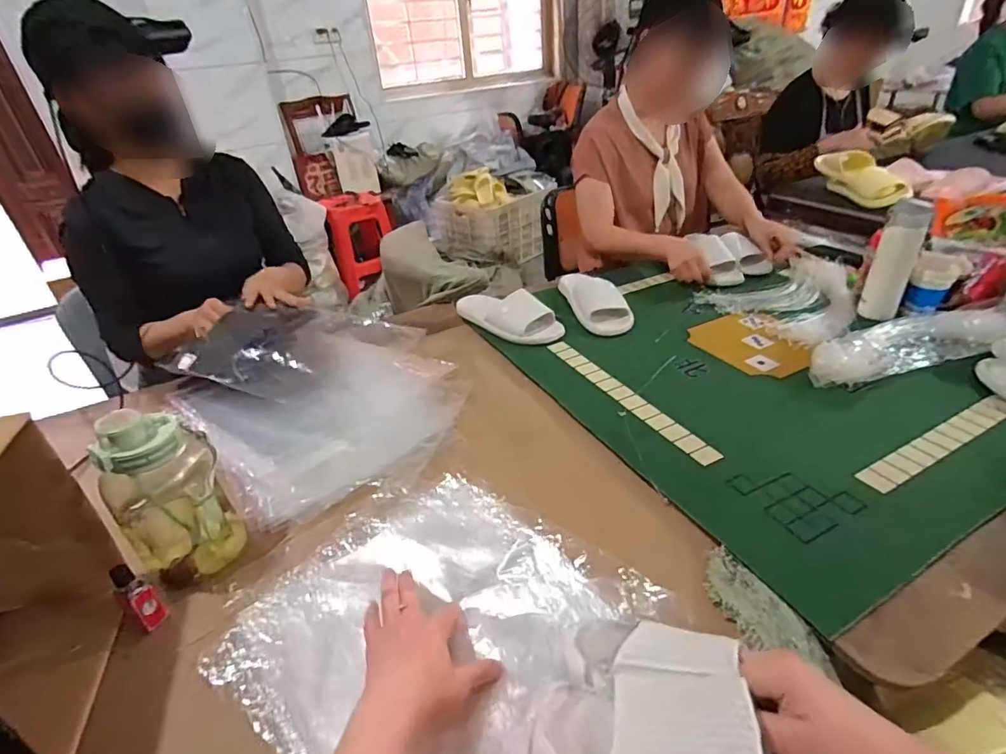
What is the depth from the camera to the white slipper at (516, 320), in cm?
108.0
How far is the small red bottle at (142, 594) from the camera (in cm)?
53.9
